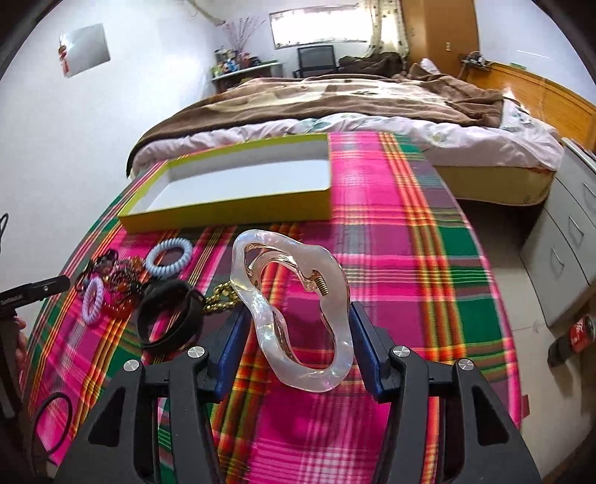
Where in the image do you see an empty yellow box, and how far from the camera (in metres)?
(231, 212), 0.213 metres

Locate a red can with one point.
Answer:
[577,331]

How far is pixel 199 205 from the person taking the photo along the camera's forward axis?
0.682 ft

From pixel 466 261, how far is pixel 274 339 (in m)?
0.17

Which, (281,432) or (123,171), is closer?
(281,432)

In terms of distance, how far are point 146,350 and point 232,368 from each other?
4.76 inches

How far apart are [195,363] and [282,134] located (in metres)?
0.66

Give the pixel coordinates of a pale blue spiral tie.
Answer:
(169,257)

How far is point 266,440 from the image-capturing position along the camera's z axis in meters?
0.10

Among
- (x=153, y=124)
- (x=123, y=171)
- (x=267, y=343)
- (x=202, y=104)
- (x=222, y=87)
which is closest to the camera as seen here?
(x=267, y=343)

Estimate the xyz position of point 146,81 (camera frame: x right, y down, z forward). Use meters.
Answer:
(-1.196, -1.344, 1.154)

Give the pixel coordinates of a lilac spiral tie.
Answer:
[92,301]

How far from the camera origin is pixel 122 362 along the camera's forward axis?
0.13 meters

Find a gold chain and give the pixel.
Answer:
(219, 300)

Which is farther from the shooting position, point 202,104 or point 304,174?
point 202,104

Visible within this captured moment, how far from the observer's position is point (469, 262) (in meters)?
0.15

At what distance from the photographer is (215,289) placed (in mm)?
176

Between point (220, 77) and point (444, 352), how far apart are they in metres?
2.85

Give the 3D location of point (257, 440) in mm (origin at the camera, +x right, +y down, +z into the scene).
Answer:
(-22, 108, 95)

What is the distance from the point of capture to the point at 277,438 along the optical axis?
95mm

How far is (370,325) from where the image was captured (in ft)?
0.29

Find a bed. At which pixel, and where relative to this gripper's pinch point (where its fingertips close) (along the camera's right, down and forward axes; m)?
(353, 100), offset (0.233, -0.647, 0.642)

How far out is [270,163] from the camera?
12.25 inches
